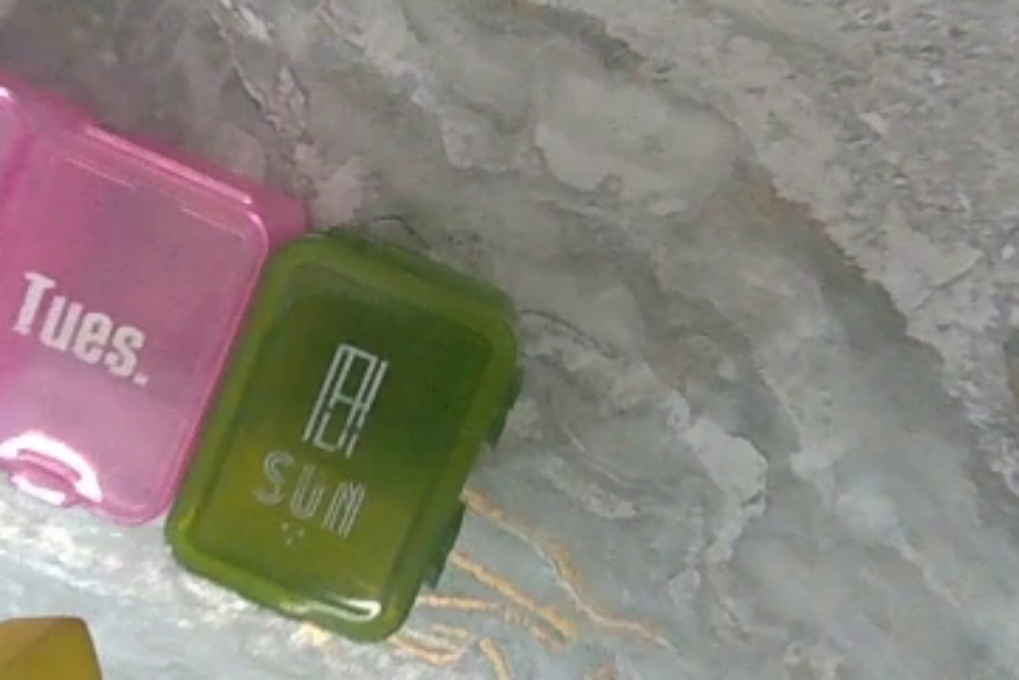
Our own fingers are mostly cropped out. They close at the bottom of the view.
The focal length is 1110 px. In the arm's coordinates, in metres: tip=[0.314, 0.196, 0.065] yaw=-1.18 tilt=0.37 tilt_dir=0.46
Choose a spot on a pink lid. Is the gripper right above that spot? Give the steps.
Pink lid: pixel (119, 258)
Going straight down, the gripper lands at: (585, 491)
Offset right in the picture ≈ -0.050 m
Offset up in the picture ≈ 0.033 m
Picture right, in the arm's axes = (cos(yaw), sin(yaw)) = (cos(-1.18), sin(-1.18)) = (0.381, -0.925)
Picture up, in the arm's axes = (-sin(yaw), cos(yaw)) = (0.925, 0.381)
Move = offset right * picture right + offset up * picture up = -0.050 * (0.381, -0.925) + 0.033 * (0.925, 0.381) = (0.011, 0.059) m
New position = tip + move = (0.314, 0.196) + (0.011, 0.059) = (0.325, 0.255) m
Length of the move = sqrt(0.011^2 + 0.059^2) = 0.060 m
Lined up (within 0.02 m)? 0.060 >= 0.02, so no
